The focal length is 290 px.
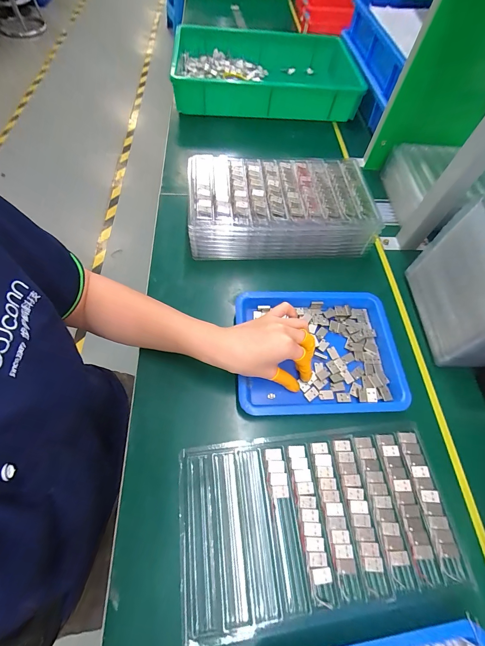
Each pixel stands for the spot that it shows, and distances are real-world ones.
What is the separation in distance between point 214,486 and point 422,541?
22.8 cm

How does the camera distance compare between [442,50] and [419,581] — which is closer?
[419,581]

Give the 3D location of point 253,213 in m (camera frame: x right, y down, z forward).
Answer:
(0.017, -0.167, 0.435)

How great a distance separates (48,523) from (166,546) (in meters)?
0.13

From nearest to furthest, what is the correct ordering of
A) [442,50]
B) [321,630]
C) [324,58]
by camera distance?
[321,630], [442,50], [324,58]

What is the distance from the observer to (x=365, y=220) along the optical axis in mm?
430

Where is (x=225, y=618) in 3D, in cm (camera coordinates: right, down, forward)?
(-1.6, 27.6, 26.6)

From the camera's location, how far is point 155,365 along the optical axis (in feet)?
1.24

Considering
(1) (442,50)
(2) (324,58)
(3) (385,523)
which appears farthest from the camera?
(2) (324,58)

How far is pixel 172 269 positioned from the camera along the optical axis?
45.8cm

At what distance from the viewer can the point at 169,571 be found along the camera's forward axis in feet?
0.95

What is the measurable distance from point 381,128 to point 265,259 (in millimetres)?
371

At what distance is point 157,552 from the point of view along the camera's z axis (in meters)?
0.30

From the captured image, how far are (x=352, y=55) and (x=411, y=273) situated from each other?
0.66 m

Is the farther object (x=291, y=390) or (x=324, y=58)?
(x=324, y=58)

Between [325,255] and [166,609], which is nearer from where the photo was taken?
[166,609]

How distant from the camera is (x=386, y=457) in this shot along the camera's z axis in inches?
13.31

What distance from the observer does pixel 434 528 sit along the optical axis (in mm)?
307

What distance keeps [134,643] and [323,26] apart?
148.6cm

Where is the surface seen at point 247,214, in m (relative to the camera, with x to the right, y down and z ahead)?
(0.008, -0.165, 0.432)

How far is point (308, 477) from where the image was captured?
323mm

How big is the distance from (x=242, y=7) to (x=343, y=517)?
1586 mm

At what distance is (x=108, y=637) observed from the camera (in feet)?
0.84
